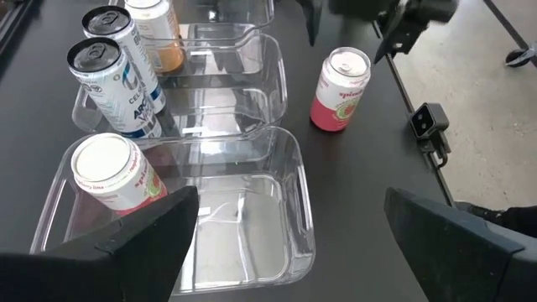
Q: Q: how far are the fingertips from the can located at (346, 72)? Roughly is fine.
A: approximately 28 cm
